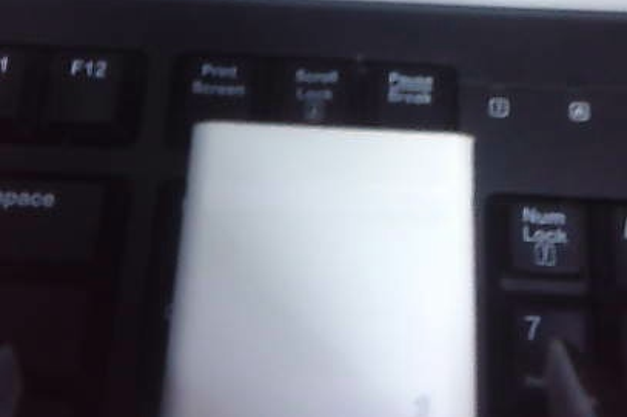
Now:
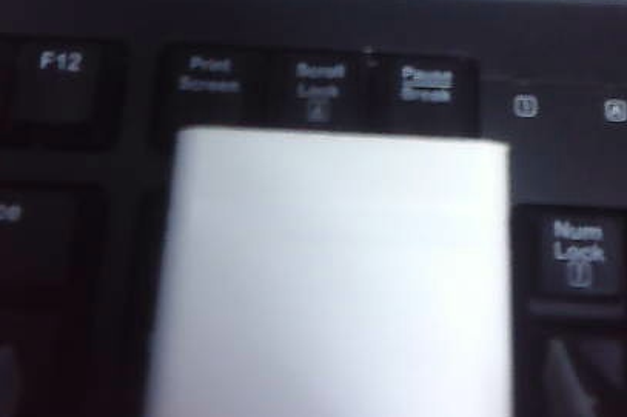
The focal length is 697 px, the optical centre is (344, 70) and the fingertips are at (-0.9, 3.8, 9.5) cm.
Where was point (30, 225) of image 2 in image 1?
[62, 210]
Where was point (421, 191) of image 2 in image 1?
[398, 175]
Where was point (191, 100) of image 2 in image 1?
[203, 102]
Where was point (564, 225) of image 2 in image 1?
[531, 211]
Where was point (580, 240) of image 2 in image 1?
[545, 225]
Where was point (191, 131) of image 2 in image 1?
[205, 125]
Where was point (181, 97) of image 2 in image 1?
[194, 99]
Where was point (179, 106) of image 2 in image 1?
[193, 107]
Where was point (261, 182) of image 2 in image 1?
[264, 167]
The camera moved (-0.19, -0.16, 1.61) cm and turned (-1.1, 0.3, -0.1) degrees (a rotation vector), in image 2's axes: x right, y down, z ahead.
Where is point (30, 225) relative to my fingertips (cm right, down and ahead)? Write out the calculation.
Match in image 1: (62, 210)
Lens distortion: small
With the camera's turn undone = (62, 210) rotated by (1.1, -0.3, 0.1) degrees = (59, 196)
Shift in x = 59 - 30 = 29 px
Pixels from centre = 59 - 344 = -285 px
Depth = (focal length · move right - pixels from centre · move ahead) / shift = (697 · (-0.19) - (-285) · 1.61) / 29 = (-132.43 - (-458.85)) / 29 = 326.42 / 29 = 11.3 cm
Right of the camera = (x - centre x) · depth / focal length = (30 - 344) · 11.3 / 697 = -5.1 cm
Down from the camera = (y - centre y) · depth / focal length = (225 - 70) · 11.3 / 697 = 2.5 cm
Offset = (right, down, depth) - fingertips = (-5.1, 2.5, 11.3) - (-0.9, 3.8, 9.5) = (-4.2, -1.3, 1.8) cm
Between the fingers? no
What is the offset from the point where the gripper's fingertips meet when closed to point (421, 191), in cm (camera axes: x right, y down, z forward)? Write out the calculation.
Match in image 1: (398, 175)
Lens distortion: small
With the camera's turn undone = (398, 175) rotated by (1.1, -0.3, 0.1) degrees = (394, 161)
Shift in y = 161 - 191 = -30 px
Pixels from centre = 161 - 70 = 91 px
Depth = (focal length · move down - pixels from centre · move ahead) / shift = (697 · (-0.16) - 91 · 1.61) / (-30) = (-111.52 - 146.51) / (-30) = -258.03 / (-30) = 8.6 cm
Right of the camera = (x - centre x) · depth / focal length = (421 - 344) · 8.6 / 697 = 1.0 cm
Down from the camera = (y - centre y) · depth / focal length = (191 - 70) · 8.6 / 697 = 1.5 cm
Offset = (right, down, depth) - fingertips = (1.0, 1.5, 8.6) - (-0.9, 3.8, 9.5) = (1.9, -2.3, -0.9) cm
Between the fingers? no
